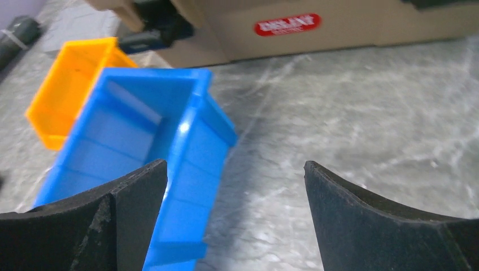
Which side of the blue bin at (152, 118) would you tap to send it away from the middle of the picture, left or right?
right

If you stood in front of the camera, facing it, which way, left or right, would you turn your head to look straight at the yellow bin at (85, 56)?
right

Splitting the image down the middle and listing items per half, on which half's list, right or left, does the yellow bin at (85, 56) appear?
left

